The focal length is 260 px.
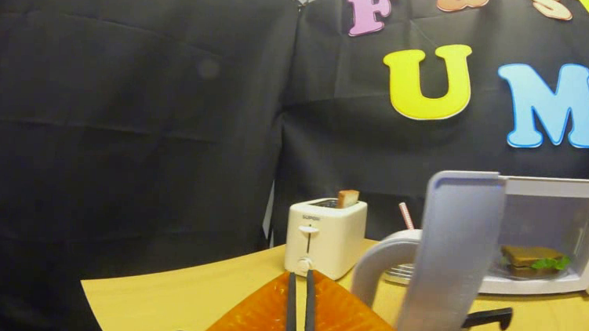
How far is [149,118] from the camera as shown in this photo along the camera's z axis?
69.8cm

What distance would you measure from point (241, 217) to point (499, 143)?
92.5cm

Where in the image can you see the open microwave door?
(452, 249)

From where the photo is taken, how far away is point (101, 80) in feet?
1.85

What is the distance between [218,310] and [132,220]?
52.0cm

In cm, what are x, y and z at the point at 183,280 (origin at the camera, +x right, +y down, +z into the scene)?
(-21.1, 24.6, 40.8)

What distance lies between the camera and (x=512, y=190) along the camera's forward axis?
0.30 metres

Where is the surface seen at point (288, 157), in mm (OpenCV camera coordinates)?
(-26, -39, 1043)

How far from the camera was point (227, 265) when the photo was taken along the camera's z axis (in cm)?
49.8

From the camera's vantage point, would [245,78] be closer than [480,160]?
No

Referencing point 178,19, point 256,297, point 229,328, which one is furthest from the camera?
point 178,19

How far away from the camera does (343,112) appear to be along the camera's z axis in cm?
91.1

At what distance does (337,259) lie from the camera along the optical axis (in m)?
0.43

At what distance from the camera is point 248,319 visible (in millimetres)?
89

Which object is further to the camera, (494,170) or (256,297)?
(494,170)

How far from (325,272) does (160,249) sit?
590mm

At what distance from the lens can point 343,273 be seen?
45.5 cm

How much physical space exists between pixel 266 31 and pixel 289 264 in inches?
40.90

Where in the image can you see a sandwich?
(532, 260)
